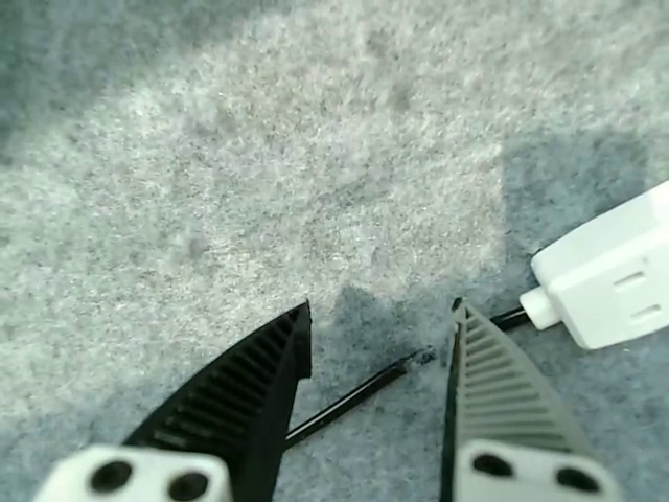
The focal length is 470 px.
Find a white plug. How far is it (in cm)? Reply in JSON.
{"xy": [602, 277], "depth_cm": 11.9}
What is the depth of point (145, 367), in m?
0.16
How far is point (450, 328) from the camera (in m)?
0.15
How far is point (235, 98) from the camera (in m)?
0.12
